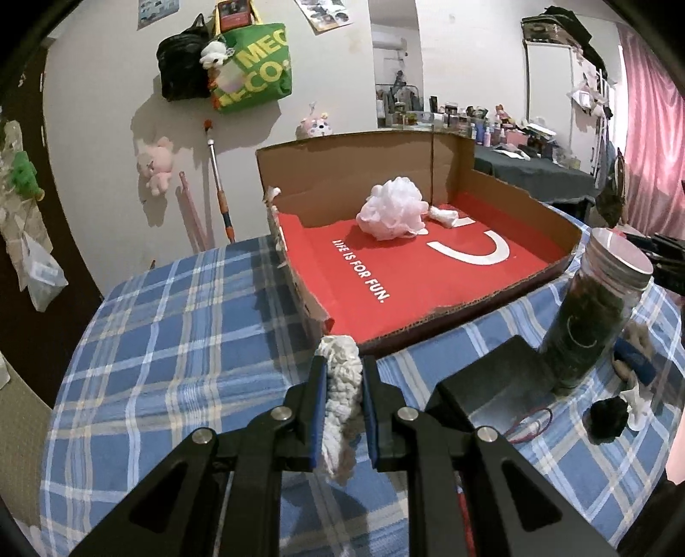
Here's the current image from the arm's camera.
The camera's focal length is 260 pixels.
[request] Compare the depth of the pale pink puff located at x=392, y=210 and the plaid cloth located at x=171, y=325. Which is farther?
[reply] Of the two, the pale pink puff located at x=392, y=210 and the plaid cloth located at x=171, y=325, the farther is the pale pink puff.
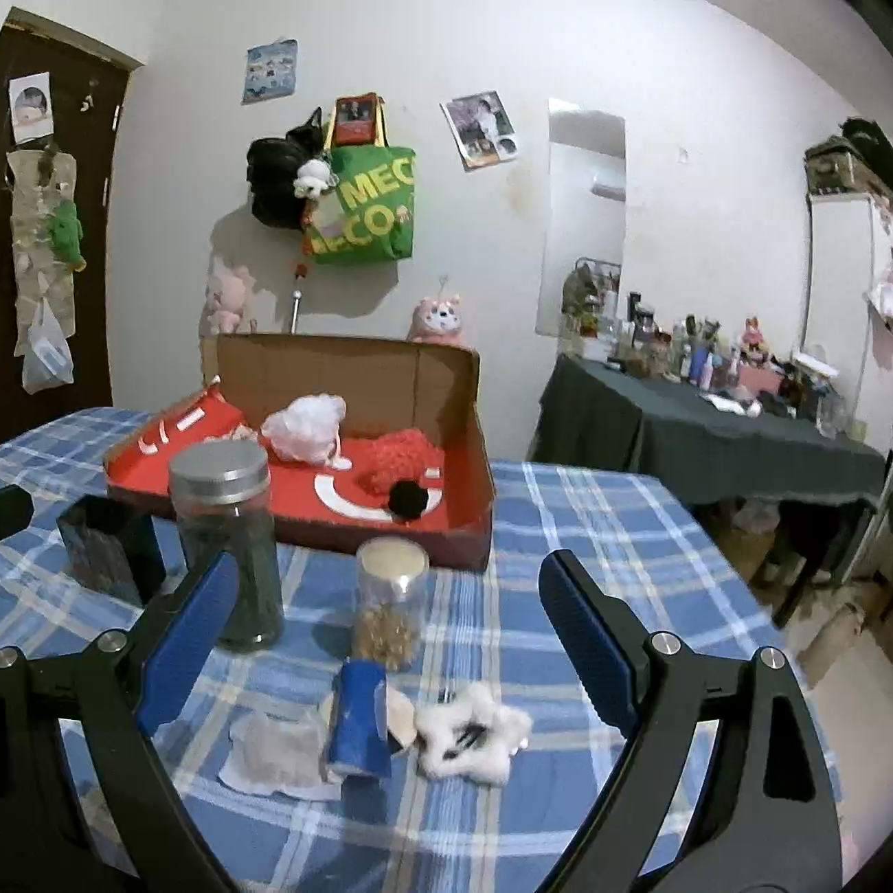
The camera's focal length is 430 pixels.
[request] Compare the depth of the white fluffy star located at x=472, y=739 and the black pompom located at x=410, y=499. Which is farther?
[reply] Of the two, the white fluffy star located at x=472, y=739 and the black pompom located at x=410, y=499, the farther is the black pompom.
